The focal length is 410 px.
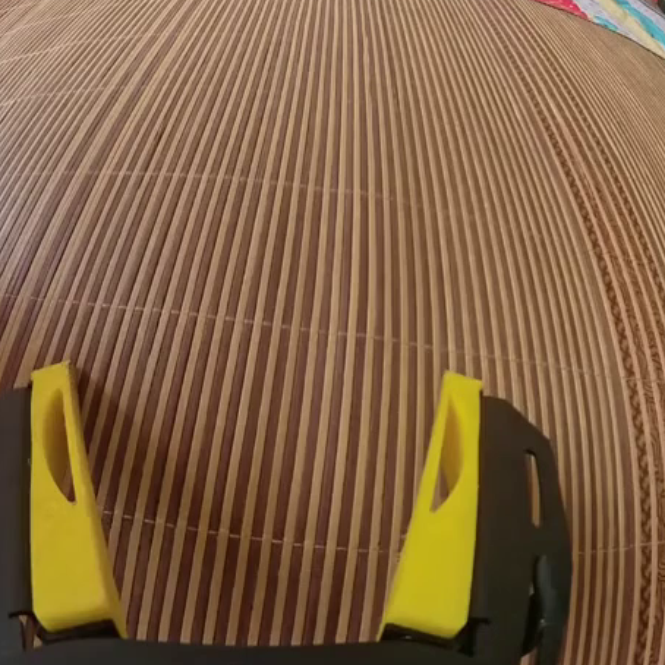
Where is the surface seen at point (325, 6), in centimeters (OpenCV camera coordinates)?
(0.8, -34.6, 36.7)

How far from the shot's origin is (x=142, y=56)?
29.0 centimetres

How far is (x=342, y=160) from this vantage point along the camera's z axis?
24.8cm

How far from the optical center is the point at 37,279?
0.601 ft

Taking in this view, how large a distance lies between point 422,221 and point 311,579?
19.1cm

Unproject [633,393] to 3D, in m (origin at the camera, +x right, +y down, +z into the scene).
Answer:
(0.176, 0.031, 0.207)

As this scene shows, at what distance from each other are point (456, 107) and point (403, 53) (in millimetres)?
88

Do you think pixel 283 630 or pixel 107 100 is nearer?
pixel 283 630

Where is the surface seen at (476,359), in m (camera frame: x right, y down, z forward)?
(0.071, 0.012, 0.198)

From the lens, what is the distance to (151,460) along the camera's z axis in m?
0.152

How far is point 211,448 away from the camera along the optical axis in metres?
0.159

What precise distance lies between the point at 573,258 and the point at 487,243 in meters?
0.065

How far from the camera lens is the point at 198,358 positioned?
17.6 centimetres

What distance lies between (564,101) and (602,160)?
85 millimetres

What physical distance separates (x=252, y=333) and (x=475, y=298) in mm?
117

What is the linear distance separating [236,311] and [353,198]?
0.099 metres

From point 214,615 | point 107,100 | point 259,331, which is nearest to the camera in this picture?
point 214,615

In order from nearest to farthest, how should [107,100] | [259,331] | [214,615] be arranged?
[214,615], [259,331], [107,100]

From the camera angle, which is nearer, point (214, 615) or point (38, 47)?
point (214, 615)

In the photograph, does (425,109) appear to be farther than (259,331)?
Yes

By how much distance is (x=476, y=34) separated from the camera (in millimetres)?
387

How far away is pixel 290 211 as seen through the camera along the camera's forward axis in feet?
0.728

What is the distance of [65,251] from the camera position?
0.193 meters
